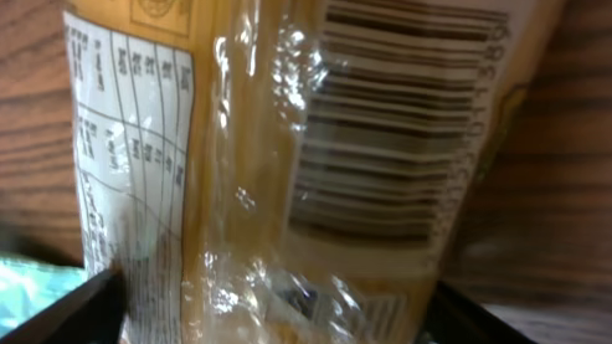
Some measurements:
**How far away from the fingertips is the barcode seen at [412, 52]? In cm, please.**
It measures 6.8 cm.

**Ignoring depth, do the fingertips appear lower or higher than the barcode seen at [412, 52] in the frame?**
The fingertips are lower in the frame.

